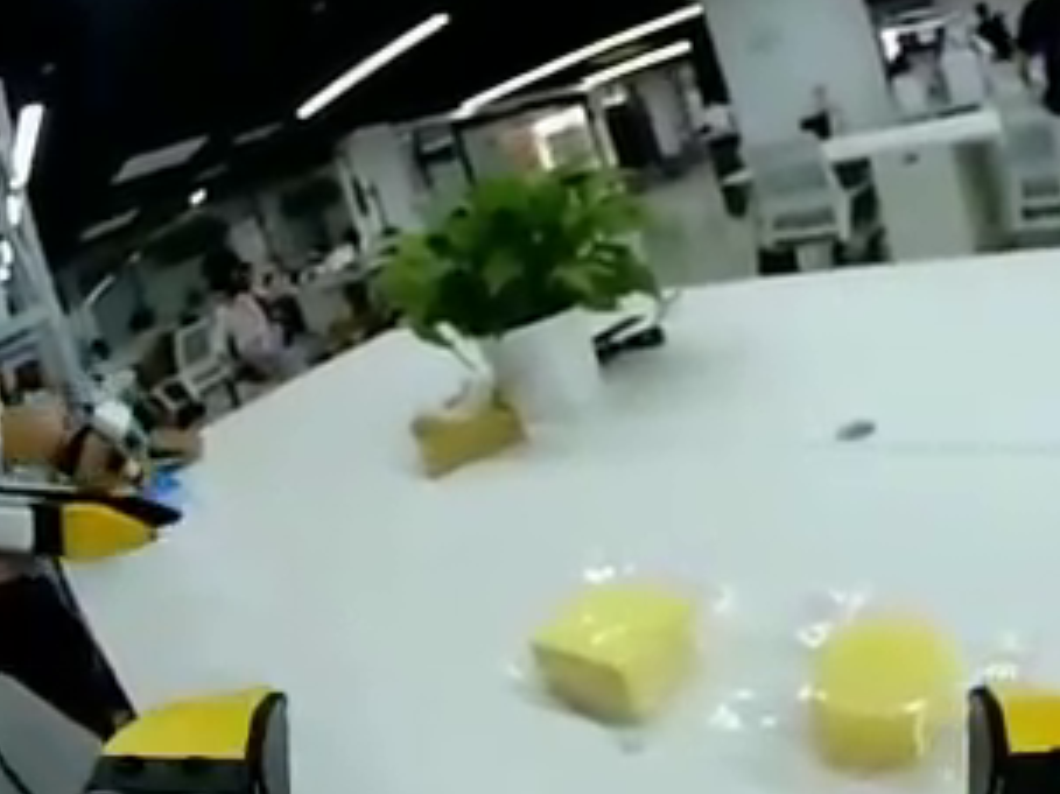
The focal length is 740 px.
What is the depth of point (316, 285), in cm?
529.7
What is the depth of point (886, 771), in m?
0.313
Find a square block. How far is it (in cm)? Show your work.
Pixel: (620, 645)
Edge pixels: (534, 642), (694, 660)
Apparent span = sqrt((694 - 534)^2 + (660 - 642)^2) = 161 px
True span ≈ 10.0 cm
Distance = focal length * true span / apparent span = 740 * 10.0 / 161 = 46.0 cm
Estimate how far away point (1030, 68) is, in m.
2.407
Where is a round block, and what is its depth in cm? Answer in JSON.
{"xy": [883, 687], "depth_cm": 32.4}
